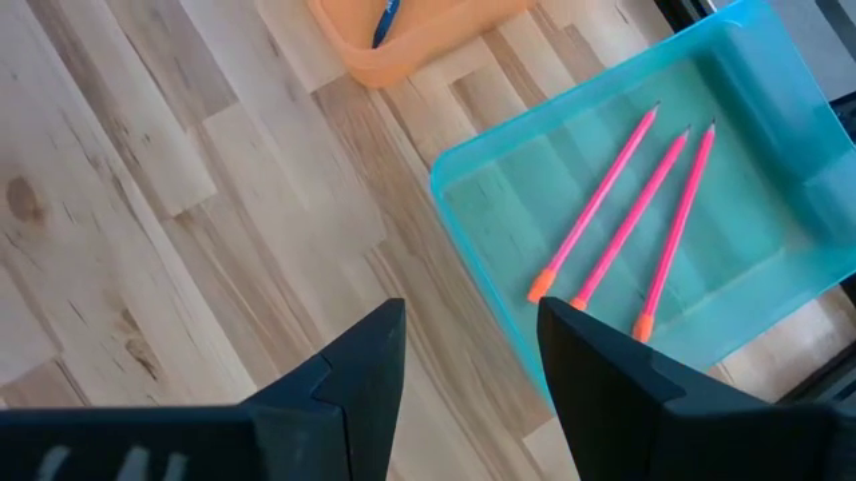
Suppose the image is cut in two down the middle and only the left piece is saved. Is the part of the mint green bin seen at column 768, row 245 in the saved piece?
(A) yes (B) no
B

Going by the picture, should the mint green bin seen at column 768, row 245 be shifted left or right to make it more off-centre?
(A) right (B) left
A

